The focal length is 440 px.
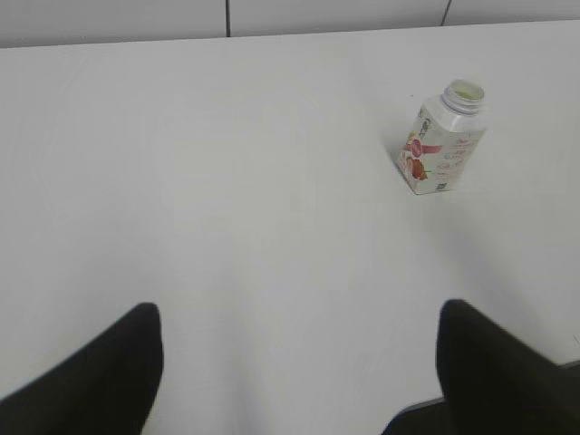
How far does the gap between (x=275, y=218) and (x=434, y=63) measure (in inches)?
14.05

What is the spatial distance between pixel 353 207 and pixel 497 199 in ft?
0.482

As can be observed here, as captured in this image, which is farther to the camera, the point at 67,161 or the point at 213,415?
the point at 67,161

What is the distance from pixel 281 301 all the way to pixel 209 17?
1.465ft

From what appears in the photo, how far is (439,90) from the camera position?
0.574 meters

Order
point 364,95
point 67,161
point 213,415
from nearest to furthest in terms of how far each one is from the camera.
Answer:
point 213,415 < point 67,161 < point 364,95

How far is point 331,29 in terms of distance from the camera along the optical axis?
0.696 meters

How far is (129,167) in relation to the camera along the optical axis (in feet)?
1.480

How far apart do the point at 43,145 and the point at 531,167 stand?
51.6 cm

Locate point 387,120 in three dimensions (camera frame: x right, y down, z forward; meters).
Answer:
(0.114, -0.096, 0.525)

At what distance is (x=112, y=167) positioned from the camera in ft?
1.475

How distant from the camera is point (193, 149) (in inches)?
18.69

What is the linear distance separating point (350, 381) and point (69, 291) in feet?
0.746

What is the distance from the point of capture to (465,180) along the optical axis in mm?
465

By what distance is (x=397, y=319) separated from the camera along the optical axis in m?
0.355

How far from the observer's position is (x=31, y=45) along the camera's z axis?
24.41 inches

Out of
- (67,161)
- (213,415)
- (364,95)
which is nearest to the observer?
(213,415)

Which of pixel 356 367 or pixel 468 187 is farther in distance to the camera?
pixel 468 187

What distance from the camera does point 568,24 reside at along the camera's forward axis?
28.55 inches

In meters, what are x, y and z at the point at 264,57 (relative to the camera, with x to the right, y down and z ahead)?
(-0.035, -0.196, 0.605)

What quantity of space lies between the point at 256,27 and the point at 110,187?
0.355m

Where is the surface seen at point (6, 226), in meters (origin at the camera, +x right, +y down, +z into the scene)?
(-0.248, 0.020, 0.394)
